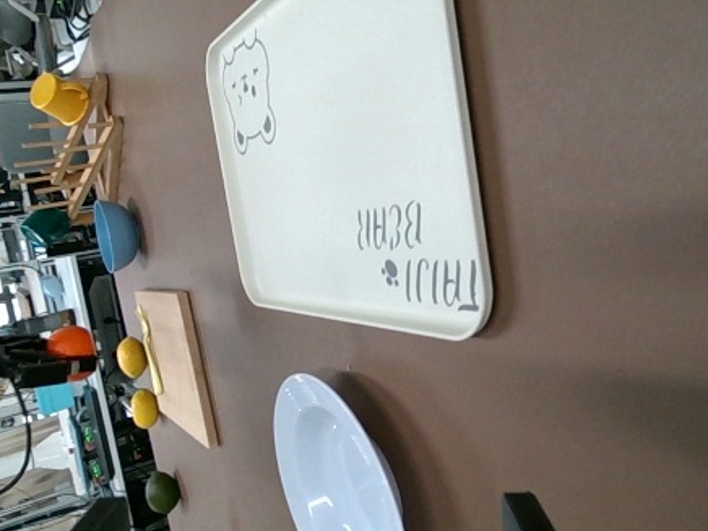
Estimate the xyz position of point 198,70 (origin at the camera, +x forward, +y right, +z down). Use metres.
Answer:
(0.711, -0.175, -0.220)

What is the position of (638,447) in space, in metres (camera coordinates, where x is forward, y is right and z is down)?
(0.293, 0.135, 0.086)

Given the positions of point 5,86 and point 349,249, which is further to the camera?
point 5,86

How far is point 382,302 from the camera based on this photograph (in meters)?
0.458

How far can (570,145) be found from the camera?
0.296 metres

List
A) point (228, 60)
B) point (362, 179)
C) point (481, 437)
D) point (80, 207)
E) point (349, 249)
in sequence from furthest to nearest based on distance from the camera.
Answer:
1. point (80, 207)
2. point (228, 60)
3. point (349, 249)
4. point (362, 179)
5. point (481, 437)

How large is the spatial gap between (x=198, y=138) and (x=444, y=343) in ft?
1.542

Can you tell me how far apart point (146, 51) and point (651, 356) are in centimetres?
80.5

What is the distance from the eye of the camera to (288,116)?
53.1 cm

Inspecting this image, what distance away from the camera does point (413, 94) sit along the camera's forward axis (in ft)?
1.260

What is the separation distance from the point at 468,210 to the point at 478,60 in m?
0.081

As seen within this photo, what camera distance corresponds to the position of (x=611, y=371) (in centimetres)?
29.9

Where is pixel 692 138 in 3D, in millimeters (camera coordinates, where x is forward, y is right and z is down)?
(245, 133, -50)

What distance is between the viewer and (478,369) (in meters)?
0.386

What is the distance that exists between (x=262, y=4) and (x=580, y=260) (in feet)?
1.157

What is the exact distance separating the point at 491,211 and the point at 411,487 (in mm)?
241

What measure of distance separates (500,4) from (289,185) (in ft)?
0.905

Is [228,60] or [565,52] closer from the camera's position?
[565,52]

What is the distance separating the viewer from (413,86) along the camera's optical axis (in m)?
0.382

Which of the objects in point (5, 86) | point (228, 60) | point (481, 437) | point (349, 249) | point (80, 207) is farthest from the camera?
point (5, 86)

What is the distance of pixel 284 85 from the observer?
52.5cm

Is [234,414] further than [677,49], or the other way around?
[234,414]

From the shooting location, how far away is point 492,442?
0.386 metres
